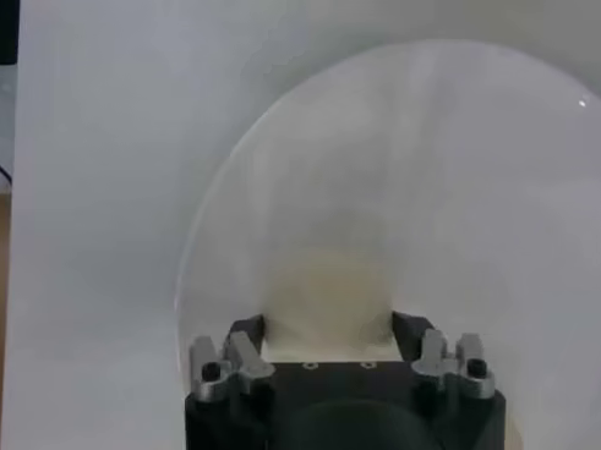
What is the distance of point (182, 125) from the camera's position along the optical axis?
0.758ft

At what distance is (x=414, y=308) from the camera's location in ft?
0.803

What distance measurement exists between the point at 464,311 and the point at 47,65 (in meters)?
0.280

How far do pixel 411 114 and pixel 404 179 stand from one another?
0.037 metres

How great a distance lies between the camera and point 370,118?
225mm

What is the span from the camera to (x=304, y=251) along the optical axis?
0.762ft

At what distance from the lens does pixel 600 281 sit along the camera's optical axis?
254mm

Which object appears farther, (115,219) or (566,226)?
(566,226)

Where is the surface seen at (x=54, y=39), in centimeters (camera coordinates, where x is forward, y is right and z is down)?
(22.3, -13.4, -10.1)

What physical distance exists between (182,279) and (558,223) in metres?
0.231

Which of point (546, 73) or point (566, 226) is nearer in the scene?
point (546, 73)

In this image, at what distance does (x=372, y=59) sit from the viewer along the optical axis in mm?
213

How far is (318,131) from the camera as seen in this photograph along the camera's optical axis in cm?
21.9

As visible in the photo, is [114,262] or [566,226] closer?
[114,262]

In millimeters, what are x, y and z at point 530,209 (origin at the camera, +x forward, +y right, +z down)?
(250, 146, -10)

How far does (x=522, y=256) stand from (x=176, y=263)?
0.213 meters

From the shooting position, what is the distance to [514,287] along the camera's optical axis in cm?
25.2

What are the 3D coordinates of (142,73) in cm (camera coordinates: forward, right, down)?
(22.8, -8.8, -8.4)

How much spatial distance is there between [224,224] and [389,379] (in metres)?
0.114

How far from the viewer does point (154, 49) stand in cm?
22.9

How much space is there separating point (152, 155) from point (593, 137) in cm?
26.1
